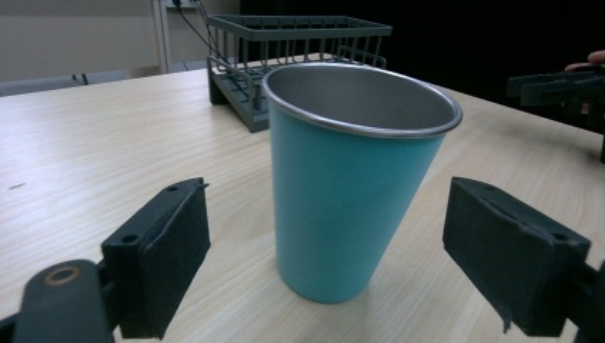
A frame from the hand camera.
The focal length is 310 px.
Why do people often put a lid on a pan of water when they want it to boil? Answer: A lid traps heat and steam, so the water boils sooner.
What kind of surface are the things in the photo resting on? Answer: They are resting on a light wood-grain tabletop.
Give the depth of pixel x=131, y=115 relative to the camera. Answer: Around 34.4 cm.
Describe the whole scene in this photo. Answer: A teal cup with a silver rim and a grey metallic inside stands on a pale wooden table, between two dark gripper fingers. Behind it is a dark wire rack, with a very dark area beyond the table's edge. At the right side, part of a hand can be seen near another dark object.
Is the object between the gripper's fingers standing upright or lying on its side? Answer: Standing upright
Let me know the depth of pixel x=236, y=32. Answer: It's roughly 30.2 cm from the lens.
